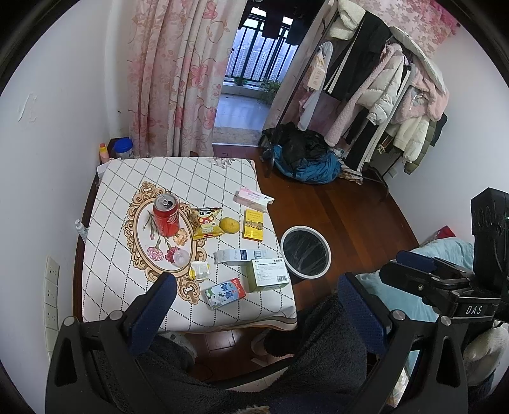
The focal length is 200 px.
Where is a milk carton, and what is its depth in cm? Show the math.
Pixel: (224, 293)
Opposite edges: (220, 283), (229, 303)
Apparent size = sqrt((229 - 220)^2 + (303 - 283)^2) = 22 px
Physical size: about 5.0 cm
Distance from the camera = focal length * physical size / apparent size = 200 * 5.0 / 22 = 45.5 cm
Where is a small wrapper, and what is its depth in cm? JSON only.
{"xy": [199, 271], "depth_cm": 44.8}
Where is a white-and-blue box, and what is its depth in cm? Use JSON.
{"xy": [240, 255], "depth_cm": 48.9}
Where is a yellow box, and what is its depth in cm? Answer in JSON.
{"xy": [254, 224], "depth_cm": 58.3}
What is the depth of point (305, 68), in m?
0.950
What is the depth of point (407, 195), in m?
1.667
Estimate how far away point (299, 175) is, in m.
1.393
